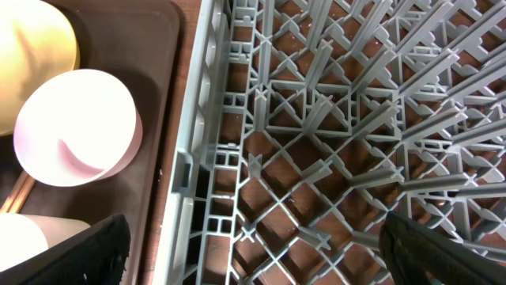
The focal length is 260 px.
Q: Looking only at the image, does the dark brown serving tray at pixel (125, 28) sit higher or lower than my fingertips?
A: higher
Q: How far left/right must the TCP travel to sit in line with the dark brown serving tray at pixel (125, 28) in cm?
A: 16.5 left
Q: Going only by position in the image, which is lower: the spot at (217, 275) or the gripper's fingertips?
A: the spot at (217, 275)
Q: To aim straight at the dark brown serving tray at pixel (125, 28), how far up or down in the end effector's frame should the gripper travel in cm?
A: 6.6 up
